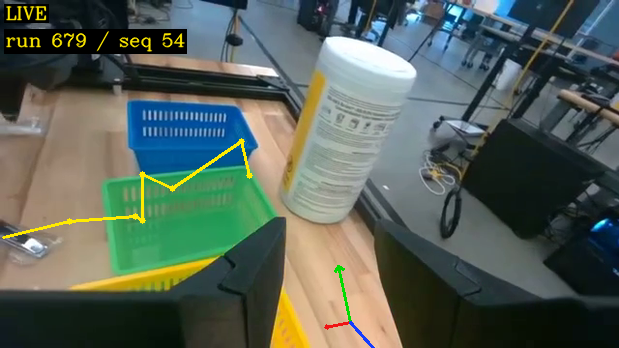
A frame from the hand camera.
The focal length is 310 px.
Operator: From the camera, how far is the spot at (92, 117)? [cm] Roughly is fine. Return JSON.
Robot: {"value_cm": 45}
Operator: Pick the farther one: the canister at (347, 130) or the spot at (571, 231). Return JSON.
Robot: {"value": "spot at (571, 231)"}
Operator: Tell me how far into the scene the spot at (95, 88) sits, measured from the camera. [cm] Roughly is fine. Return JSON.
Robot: {"value_cm": 51}
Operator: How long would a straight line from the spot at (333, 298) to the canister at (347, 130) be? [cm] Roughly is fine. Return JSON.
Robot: {"value_cm": 18}
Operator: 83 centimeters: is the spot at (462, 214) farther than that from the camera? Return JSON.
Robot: {"value": true}
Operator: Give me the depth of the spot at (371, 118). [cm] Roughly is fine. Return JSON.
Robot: {"value_cm": 33}
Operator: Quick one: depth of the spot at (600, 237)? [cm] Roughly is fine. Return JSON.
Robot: {"value_cm": 167}
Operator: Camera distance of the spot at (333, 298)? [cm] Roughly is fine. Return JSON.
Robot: {"value_cm": 34}
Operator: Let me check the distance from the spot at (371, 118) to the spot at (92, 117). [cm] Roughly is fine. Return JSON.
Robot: {"value_cm": 40}
